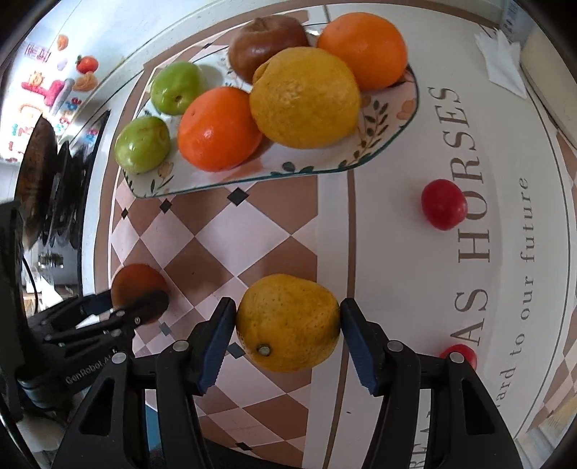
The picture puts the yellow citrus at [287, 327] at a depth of 8.6 cm.
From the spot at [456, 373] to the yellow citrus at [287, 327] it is 7.0 cm.
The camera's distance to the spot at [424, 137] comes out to 12.2 cm.
